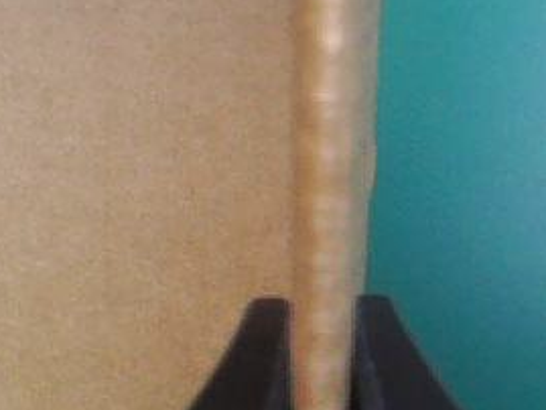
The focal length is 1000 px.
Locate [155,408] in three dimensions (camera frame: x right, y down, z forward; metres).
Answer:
(-0.022, 0.038, 0.197)

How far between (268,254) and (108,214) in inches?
1.22

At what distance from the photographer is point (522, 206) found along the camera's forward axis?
16.00 inches

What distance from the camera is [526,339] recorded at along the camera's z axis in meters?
0.393

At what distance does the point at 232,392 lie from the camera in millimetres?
97

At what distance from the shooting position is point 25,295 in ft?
0.642

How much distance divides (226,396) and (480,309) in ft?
1.052

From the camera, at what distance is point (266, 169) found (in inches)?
7.25

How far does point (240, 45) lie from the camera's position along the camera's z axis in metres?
0.179

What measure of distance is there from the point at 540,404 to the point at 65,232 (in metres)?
0.249

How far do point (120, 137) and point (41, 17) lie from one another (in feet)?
0.085

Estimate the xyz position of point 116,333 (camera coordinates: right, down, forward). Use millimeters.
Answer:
(-29, 24, 195)

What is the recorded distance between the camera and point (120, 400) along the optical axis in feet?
0.649

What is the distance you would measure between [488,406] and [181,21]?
0.854ft

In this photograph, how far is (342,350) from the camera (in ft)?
0.339

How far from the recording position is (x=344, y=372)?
100 millimetres

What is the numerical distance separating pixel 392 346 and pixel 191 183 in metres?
0.086

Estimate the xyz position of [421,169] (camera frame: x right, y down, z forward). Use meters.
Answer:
(0.064, -0.015, 0.429)
